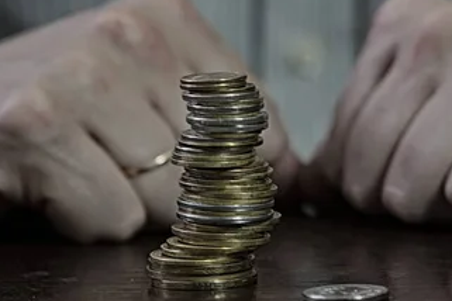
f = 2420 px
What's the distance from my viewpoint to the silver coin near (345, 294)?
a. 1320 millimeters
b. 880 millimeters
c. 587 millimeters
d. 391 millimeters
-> c.
